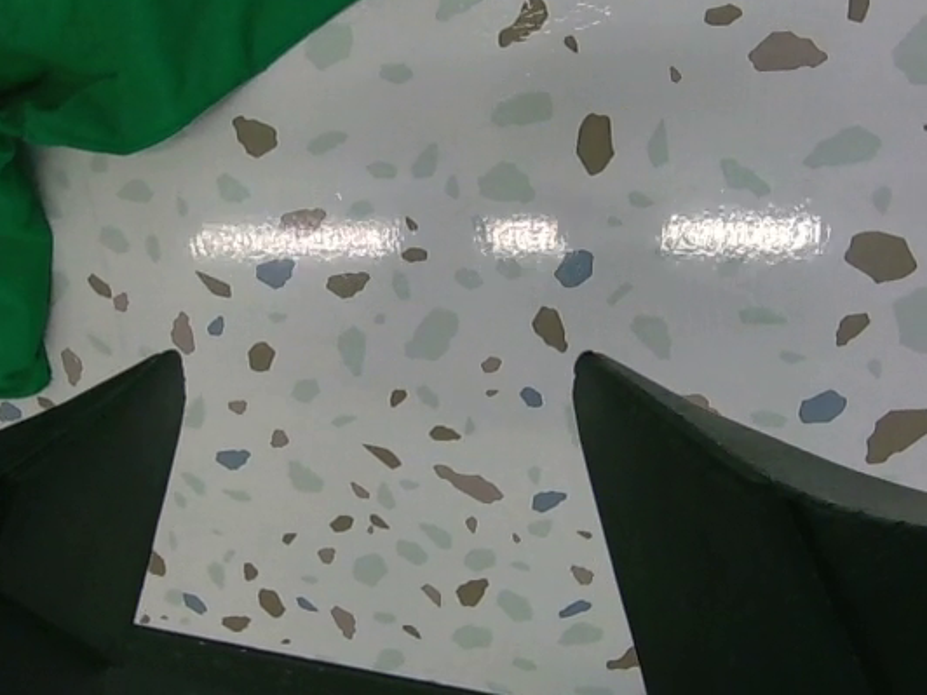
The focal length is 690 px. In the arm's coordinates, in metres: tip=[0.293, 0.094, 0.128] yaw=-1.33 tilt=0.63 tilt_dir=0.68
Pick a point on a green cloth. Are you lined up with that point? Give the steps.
Green cloth: at (7, 6)
Spot straight below the gripper: (474, 240)
Offset right in the image: about -0.194 m
Offset up in the image: about 0.087 m
Image right, in the arm's axes = (cos(yaw), sin(yaw)) = (cos(-1.33), sin(-1.33)) = (0.238, -0.971)
Image up, in the arm's axes = (-sin(yaw), cos(yaw)) = (0.971, 0.238)
Move = offset right * image right + offset up * image up = -0.194 * (0.238, -0.971) + 0.087 * (0.971, 0.238) = (0.038, 0.209) m
New position = tip + move = (0.293, 0.094) + (0.038, 0.209) = (0.331, 0.303) m
Distance to move = sqrt(0.038^2 + 0.209^2) = 0.212 m
Lined up (within 0.02 m)? 0.212 >= 0.02, so no
